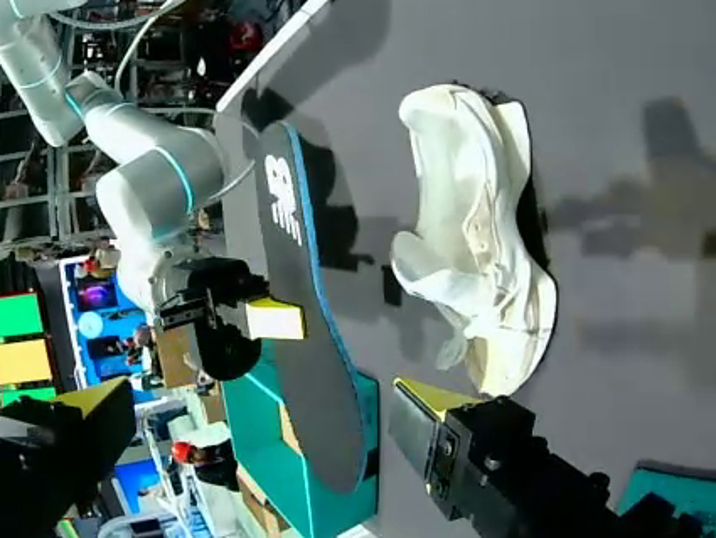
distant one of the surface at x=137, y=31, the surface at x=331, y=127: The surface at x=137, y=31.
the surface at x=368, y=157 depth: 477 mm.
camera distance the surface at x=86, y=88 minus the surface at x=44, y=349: -4326 mm.
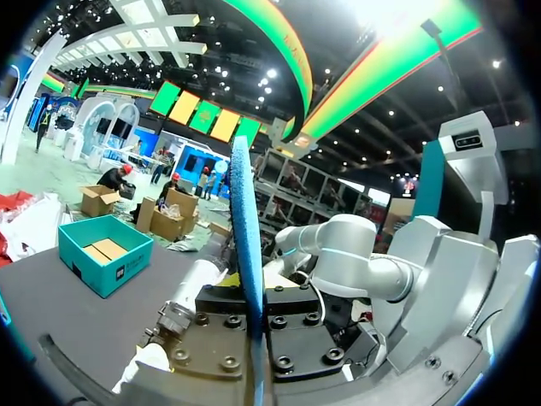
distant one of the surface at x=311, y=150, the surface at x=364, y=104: The surface at x=311, y=150.
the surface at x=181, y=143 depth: 6480 mm.
